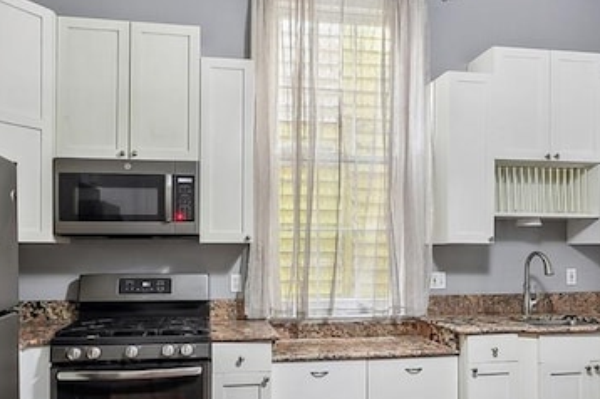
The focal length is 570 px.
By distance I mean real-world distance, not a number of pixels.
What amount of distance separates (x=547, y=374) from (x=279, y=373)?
4.77 ft

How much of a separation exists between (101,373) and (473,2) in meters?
3.21

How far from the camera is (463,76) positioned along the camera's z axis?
3484mm

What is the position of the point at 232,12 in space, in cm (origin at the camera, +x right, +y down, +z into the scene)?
(-41, -112, 357)

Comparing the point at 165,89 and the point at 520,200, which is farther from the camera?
the point at 520,200

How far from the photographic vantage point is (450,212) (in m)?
3.45

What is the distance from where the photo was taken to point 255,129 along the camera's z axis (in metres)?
3.34

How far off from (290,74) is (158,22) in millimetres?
846

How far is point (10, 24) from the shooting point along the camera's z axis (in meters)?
2.81

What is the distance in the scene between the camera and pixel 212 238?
316 centimetres

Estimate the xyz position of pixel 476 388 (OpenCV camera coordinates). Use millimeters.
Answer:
(955, 1022, 3047)

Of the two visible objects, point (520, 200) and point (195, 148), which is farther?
point (520, 200)

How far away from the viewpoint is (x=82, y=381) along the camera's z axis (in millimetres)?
2573

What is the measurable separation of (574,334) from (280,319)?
164cm

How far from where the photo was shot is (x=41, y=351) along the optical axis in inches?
103

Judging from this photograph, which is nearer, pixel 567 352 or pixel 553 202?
pixel 567 352

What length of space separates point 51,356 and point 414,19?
282cm

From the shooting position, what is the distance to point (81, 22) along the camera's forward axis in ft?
10.0

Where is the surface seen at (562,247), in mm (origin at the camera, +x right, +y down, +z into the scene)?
(1788, 333, 3935)

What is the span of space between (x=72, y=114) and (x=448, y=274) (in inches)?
96.8

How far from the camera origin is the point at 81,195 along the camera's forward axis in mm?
2969
